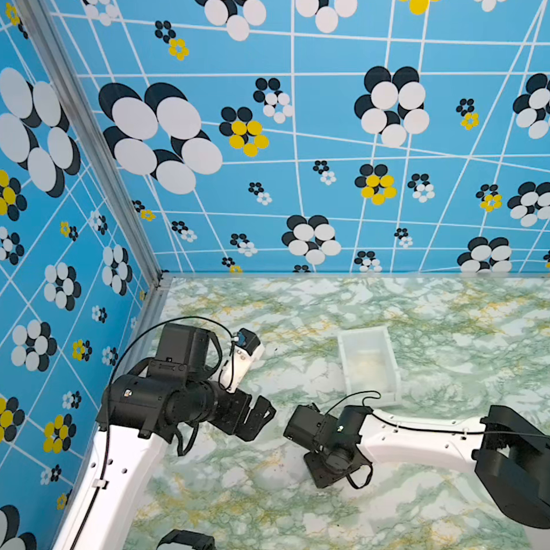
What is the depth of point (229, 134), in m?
0.95
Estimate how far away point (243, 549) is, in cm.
78.8
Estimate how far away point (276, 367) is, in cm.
103.5
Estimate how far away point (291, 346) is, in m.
1.07
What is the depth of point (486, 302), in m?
1.17
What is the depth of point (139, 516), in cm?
82.4
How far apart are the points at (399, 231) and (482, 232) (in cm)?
22.3
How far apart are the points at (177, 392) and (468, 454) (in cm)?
34.6
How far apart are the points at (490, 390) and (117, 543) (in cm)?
81.5
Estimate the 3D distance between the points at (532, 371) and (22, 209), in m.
1.11
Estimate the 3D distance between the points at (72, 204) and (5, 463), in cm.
51.7
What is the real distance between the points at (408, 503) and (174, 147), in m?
0.91
